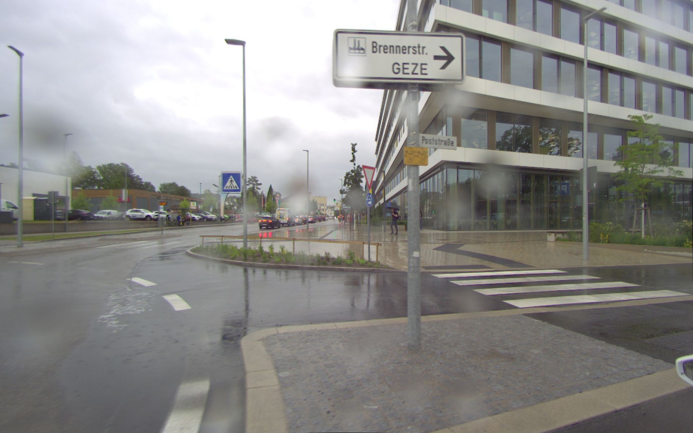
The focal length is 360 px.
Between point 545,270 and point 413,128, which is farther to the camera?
point 545,270

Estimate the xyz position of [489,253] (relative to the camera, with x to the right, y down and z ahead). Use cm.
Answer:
(480, 113, 1212)

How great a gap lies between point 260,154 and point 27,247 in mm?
9713

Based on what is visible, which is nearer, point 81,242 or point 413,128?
point 413,128

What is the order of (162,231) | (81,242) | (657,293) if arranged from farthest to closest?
(162,231)
(81,242)
(657,293)

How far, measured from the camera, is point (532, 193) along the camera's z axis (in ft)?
168

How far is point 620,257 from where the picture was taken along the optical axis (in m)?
11.6

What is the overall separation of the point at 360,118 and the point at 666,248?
15582 millimetres

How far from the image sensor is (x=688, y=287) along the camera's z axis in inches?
273

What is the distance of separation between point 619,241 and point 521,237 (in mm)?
3845

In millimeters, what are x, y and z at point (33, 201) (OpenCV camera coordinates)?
(-28537, -1548, 32077)

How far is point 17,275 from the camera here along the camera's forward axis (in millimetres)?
8348

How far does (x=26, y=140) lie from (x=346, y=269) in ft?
51.9

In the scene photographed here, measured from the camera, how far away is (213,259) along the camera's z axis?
511 inches

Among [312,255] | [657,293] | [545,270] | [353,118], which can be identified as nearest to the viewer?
[353,118]

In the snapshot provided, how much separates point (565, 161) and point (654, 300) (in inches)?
1158

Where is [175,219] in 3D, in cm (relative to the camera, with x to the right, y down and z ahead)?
(-2367, 8, 4856)

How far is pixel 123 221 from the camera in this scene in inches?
1505

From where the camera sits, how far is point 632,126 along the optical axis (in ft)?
57.5

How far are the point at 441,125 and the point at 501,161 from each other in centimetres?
2782

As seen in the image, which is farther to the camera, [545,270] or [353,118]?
[545,270]

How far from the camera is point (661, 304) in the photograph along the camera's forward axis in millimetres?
5688

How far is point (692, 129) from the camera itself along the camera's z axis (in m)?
37.2
